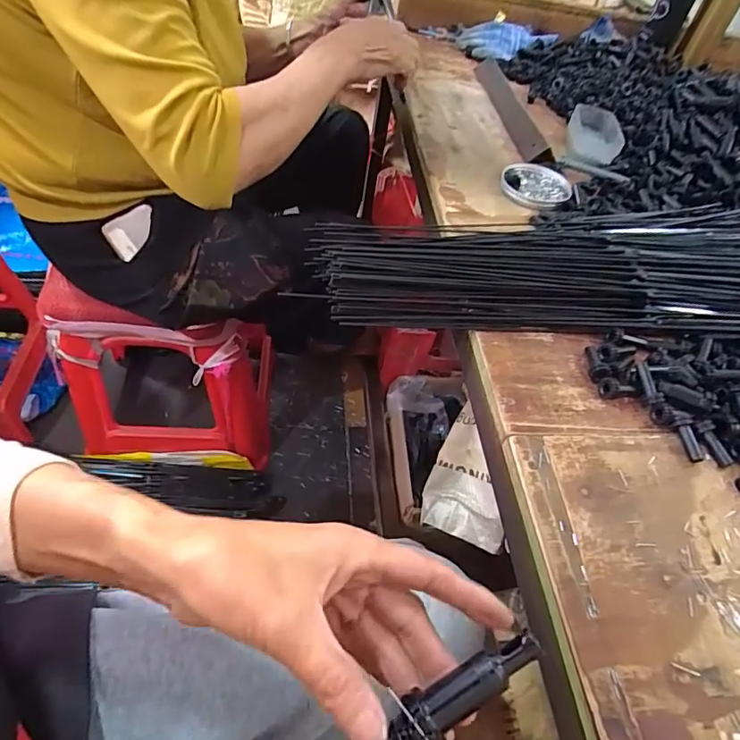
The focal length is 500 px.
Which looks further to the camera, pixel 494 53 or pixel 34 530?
pixel 494 53

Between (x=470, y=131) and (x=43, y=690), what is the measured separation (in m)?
0.776

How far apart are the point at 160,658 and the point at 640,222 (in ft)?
2.048

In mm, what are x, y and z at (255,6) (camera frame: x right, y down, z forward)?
(-419, -1324, 1817)

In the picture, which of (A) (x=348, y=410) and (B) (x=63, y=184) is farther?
(A) (x=348, y=410)

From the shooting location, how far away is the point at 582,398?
1.419ft

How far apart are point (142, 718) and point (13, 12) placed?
636 mm

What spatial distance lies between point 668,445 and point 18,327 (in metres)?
1.405

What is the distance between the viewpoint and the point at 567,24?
0.937 metres

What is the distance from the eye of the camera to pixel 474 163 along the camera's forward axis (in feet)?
2.173

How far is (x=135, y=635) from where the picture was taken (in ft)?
1.158

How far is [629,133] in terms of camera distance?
72.5 cm

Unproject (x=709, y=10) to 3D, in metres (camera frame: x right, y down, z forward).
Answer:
(0.615, -0.652, 0.903)

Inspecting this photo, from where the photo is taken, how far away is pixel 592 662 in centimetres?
29.8

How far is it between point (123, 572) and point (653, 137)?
834 millimetres

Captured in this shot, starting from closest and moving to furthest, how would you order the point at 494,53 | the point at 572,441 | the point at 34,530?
the point at 34,530 → the point at 572,441 → the point at 494,53

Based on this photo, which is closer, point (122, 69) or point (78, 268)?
point (122, 69)

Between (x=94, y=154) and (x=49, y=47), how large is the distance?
0.112m

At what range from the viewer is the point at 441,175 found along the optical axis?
0.629 m

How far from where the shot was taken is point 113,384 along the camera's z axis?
3.969 ft

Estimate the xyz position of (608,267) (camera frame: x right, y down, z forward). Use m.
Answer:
(0.241, -0.103, 0.503)

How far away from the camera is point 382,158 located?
1.076 meters

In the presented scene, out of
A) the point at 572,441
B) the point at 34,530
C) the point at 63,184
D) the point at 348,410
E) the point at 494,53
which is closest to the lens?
the point at 34,530
